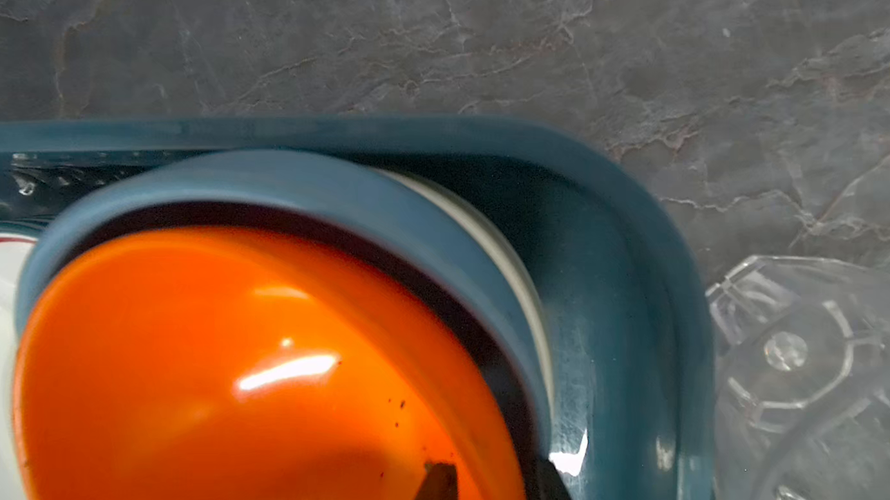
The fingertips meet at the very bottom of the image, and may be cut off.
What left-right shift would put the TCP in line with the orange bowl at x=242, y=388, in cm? 6 cm left
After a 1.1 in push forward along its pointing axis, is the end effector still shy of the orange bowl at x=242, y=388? no
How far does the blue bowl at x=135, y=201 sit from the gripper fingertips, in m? 0.08 m
